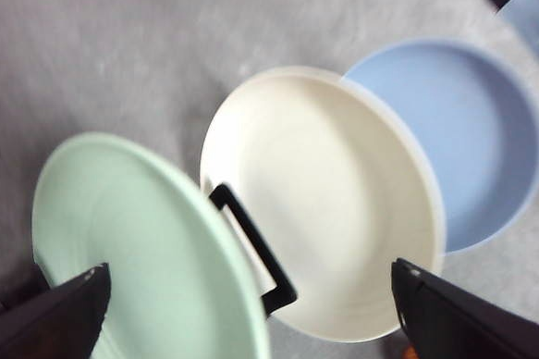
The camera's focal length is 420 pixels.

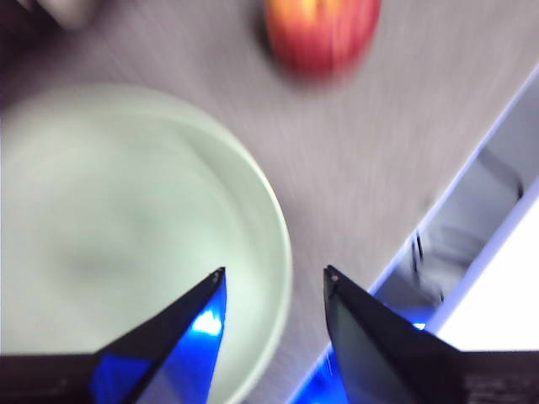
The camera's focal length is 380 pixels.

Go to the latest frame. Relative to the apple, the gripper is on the left.
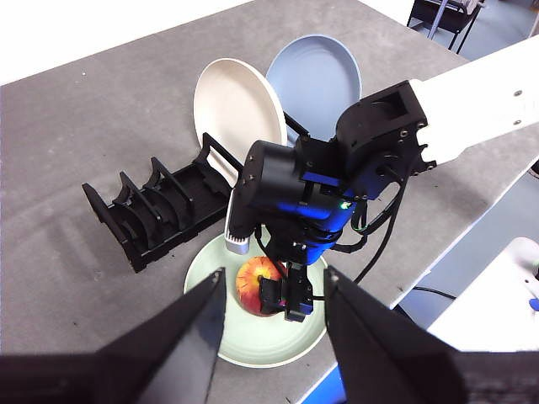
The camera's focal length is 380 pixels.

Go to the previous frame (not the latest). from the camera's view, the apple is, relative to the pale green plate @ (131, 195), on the right.
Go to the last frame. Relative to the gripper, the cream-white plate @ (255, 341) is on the left.
